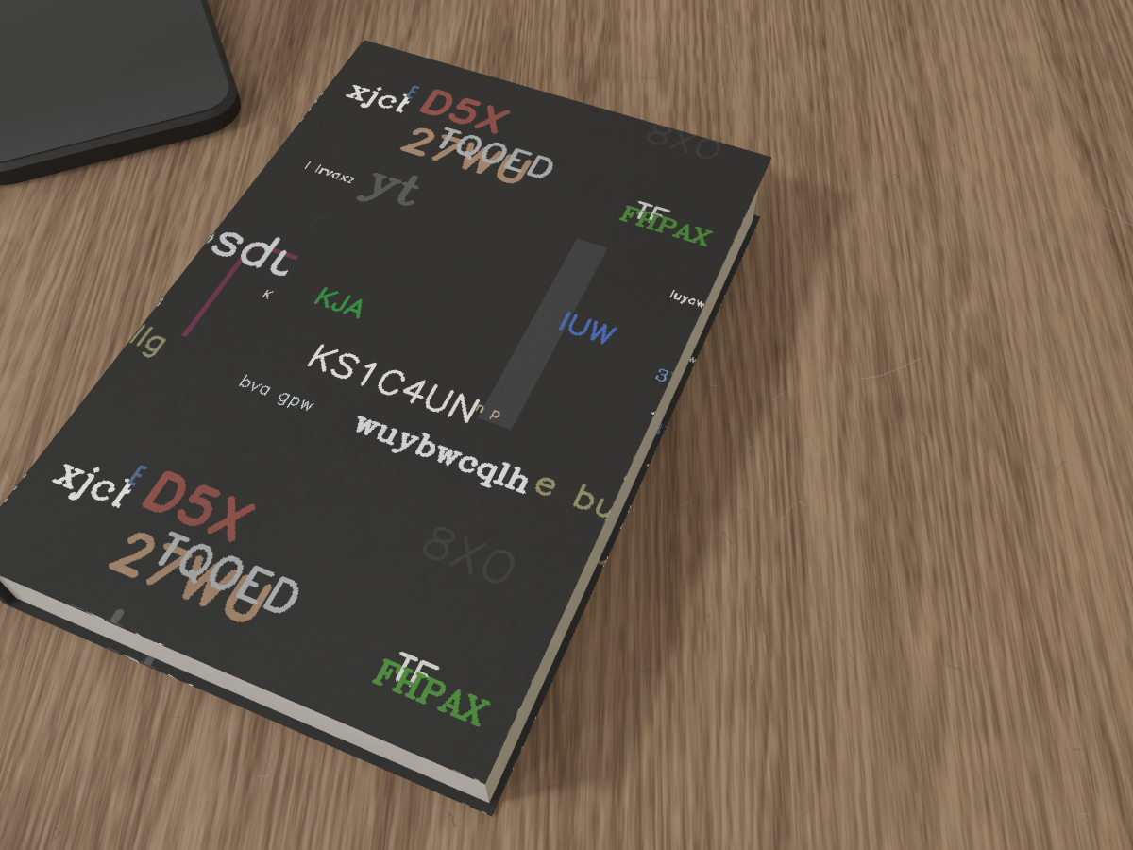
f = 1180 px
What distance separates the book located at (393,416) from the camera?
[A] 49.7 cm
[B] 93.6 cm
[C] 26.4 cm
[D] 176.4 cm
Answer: [C]
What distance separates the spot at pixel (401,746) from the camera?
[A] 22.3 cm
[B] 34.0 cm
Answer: [A]
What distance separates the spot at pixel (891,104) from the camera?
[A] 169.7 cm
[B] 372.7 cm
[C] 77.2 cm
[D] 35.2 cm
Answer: [D]
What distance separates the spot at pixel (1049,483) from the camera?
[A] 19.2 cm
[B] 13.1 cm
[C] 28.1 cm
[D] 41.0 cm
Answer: [C]
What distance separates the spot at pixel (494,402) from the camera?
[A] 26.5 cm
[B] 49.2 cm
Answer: [A]
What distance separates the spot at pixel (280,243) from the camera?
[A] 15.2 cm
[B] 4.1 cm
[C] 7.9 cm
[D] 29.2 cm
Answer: [D]
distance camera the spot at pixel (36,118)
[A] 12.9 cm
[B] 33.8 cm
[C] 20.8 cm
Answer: [B]
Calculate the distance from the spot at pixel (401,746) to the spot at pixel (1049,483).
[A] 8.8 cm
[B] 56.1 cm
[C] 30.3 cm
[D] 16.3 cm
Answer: [D]
